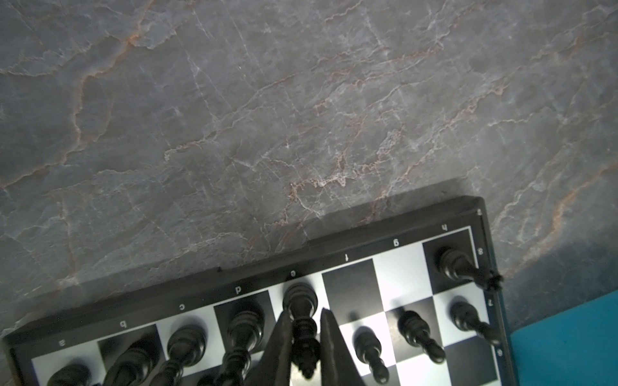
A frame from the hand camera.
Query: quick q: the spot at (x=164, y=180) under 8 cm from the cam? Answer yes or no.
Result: No
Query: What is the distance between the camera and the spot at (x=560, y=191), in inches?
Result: Around 6.2 in
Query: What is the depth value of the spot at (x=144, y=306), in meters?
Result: Around 0.118 m
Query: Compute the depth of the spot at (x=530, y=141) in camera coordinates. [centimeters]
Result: Around 15.3 cm
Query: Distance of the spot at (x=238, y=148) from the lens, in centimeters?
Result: Around 13.6 cm
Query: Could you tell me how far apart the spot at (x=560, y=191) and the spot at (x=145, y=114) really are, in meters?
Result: Around 0.285 m
